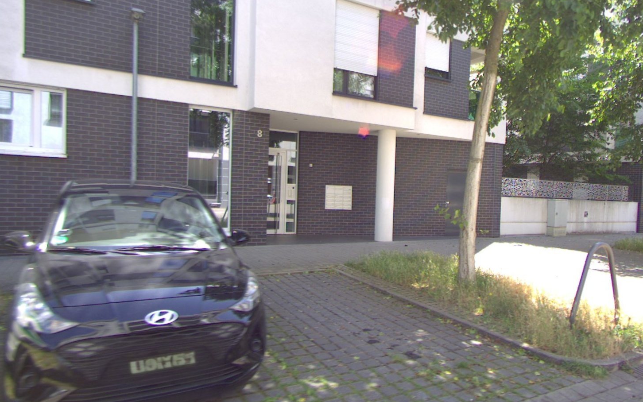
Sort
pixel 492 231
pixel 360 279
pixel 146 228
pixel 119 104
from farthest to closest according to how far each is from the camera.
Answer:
1. pixel 492 231
2. pixel 119 104
3. pixel 360 279
4. pixel 146 228

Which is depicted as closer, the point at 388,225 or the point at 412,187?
the point at 388,225

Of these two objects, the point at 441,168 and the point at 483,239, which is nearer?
the point at 483,239

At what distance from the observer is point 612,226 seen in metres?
17.9

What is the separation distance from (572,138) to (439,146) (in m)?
6.66

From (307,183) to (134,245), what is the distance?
9.92 m

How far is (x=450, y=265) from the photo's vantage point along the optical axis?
269 inches

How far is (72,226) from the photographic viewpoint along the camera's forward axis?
13.9 ft

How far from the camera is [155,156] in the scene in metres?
9.30

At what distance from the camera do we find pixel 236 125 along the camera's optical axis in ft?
33.0

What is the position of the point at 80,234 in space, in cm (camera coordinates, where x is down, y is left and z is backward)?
(31, 235, -438)

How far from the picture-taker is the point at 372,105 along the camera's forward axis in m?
11.2

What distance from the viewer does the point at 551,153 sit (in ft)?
61.1

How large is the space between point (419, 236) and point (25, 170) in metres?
9.80

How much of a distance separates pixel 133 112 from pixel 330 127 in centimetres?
566

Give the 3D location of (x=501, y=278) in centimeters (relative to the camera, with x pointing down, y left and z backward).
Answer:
(112, -271, -643)

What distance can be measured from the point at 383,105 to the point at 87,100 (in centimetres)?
673

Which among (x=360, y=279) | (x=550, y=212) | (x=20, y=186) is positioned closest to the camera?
(x=360, y=279)

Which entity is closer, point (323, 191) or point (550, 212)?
point (323, 191)

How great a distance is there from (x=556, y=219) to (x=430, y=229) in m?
5.38

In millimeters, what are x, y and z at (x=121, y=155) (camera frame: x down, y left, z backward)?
(-876, 4004, -8975)

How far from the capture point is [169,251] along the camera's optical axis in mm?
3274

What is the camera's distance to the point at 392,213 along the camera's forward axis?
13.6 metres
